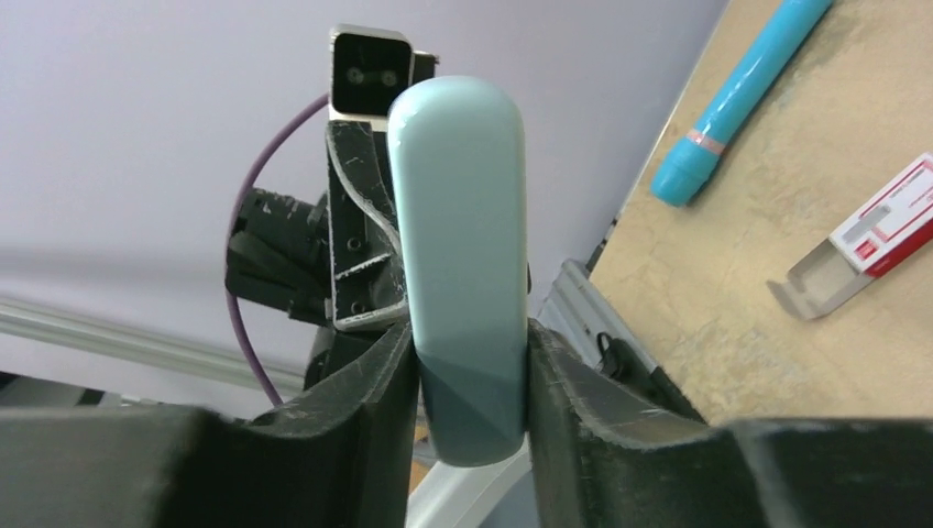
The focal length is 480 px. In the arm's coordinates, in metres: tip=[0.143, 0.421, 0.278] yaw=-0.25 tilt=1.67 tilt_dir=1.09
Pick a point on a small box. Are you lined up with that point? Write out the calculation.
Small box: at (886, 230)
Going straight down, the gripper lands: right of the picture
Gap right in the picture: about 0.074 m (measured in the arm's xy plane; from this camera angle, the point appears left of the landing spot)
Gap up in the picture: about 0.135 m
Picture right, in the arm's axes = (cos(yaw), sin(yaw)) = (cos(-0.25), sin(-0.25)) = (0.969, -0.247)
Picture up, in the arm's axes = (-sin(yaw), cos(yaw)) = (0.247, 0.969)
Move = gap right * picture right + gap up * picture up = 0.074 * (0.969, -0.247) + 0.135 * (0.247, 0.969) = (0.105, 0.113) m
New position = tip + move = (0.143, 0.421) + (0.105, 0.113) = (0.248, 0.534) m
Distance to move = sqrt(0.105^2 + 0.113^2) = 0.154 m
Lined up (within 0.02 m)? 0.154 >= 0.02, so no
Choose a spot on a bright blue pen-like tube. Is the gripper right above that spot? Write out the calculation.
Bright blue pen-like tube: at (684, 171)
Going straight down, the gripper lands: right of the picture
Gap right in the picture: about 0.029 m (measured in the arm's xy plane; from this camera angle, the point appears left of the landing spot)
Gap up in the picture: about 0.312 m
Picture right, in the arm's axes = (cos(yaw), sin(yaw)) = (cos(-0.25), sin(-0.25)) = (0.969, -0.247)
Picture up, in the arm's axes = (-sin(yaw), cos(yaw)) = (0.247, 0.969)
Move = gap right * picture right + gap up * picture up = 0.029 * (0.969, -0.247) + 0.312 * (0.247, 0.969) = (0.105, 0.295) m
New position = tip + move = (0.143, 0.421) + (0.105, 0.295) = (0.248, 0.716) m
Distance to move = sqrt(0.105^2 + 0.295^2) = 0.313 m
Lined up (within 0.02 m)? 0.313 >= 0.02, so no
